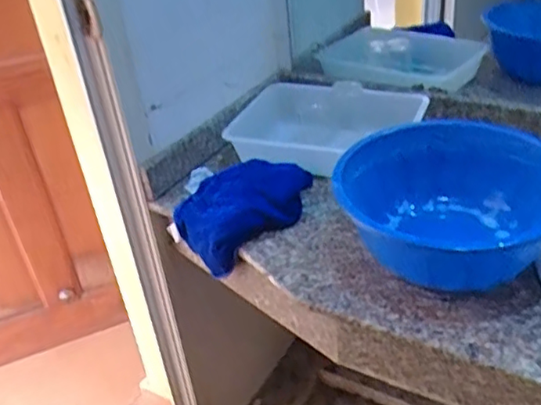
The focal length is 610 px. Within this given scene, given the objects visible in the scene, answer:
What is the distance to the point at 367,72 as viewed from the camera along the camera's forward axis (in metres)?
1.299

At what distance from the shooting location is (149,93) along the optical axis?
1.006 meters

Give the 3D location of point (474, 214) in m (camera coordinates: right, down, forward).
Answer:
(0.302, 0.018, 0.893)

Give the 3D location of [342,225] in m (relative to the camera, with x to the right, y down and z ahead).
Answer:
(0.106, 0.034, 0.891)

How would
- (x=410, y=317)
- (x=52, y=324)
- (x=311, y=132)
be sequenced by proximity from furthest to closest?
(x=52, y=324)
(x=311, y=132)
(x=410, y=317)

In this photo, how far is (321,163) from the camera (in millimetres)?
1139

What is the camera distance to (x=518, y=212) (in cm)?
83.2

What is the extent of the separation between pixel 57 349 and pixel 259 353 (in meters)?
0.516

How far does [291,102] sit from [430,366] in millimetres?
578

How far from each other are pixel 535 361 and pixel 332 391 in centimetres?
86.0

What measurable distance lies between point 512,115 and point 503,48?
327 mm

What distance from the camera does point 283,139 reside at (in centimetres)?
109.3

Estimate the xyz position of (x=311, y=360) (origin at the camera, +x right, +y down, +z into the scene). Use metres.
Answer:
(0.101, 0.386, 1.477)

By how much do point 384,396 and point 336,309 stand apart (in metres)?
0.776

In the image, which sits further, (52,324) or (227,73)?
(52,324)

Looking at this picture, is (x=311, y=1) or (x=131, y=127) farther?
(x=311, y=1)

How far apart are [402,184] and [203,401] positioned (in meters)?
0.727

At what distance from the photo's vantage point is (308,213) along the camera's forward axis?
944 mm

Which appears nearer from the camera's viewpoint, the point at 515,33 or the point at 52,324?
the point at 515,33

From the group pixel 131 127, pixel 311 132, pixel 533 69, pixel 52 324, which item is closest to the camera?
pixel 131 127

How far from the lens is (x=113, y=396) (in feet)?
4.936

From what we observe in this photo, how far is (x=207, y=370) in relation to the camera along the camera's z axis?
1.366 meters

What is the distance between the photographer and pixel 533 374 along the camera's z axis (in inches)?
25.74
